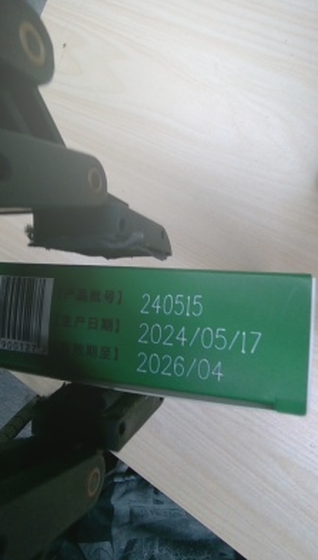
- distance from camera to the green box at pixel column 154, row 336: 0.074 metres.
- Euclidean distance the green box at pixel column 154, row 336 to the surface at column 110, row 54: 0.245 metres.
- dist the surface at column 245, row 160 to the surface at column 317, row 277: 0.087 metres.
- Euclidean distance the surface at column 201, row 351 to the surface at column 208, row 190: 0.160 metres.
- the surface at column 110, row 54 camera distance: 0.234 metres.
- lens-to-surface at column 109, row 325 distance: 0.077 metres.
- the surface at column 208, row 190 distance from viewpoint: 0.208 metres.
